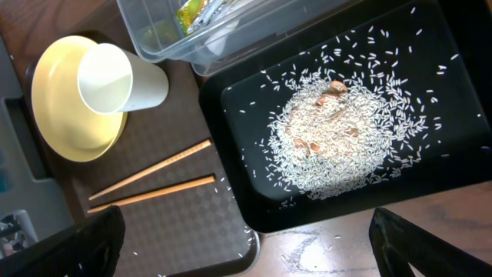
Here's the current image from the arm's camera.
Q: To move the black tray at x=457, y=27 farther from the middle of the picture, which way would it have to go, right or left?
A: right
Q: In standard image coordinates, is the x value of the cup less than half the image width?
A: yes
